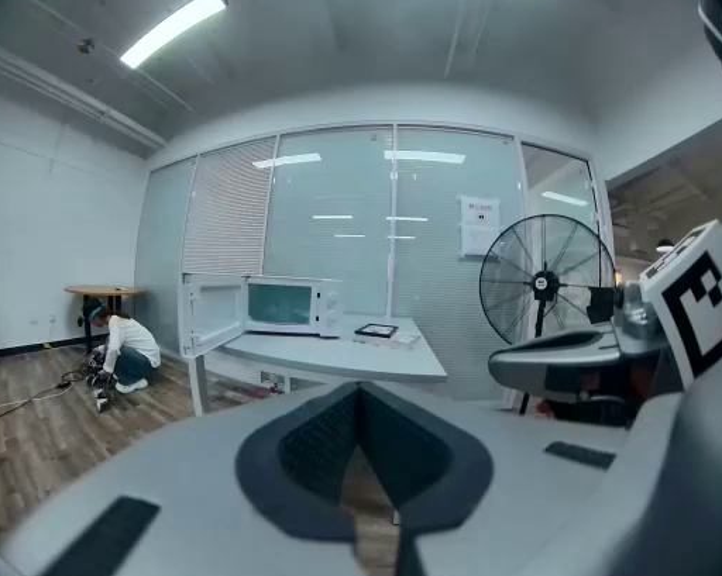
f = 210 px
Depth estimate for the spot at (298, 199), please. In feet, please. 5.4
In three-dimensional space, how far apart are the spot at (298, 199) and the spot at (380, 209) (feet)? 2.3
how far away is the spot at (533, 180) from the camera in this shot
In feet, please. 4.7
